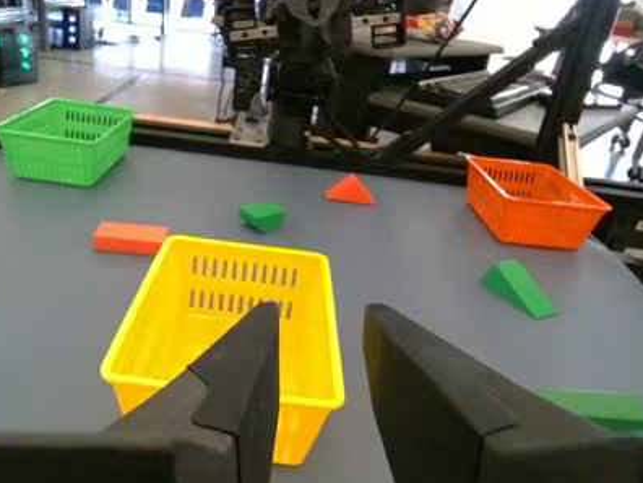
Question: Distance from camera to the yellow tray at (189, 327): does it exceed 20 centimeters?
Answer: yes

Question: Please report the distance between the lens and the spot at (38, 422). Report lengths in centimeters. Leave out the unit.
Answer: 26.4

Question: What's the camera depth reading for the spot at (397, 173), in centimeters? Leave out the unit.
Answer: 75.3

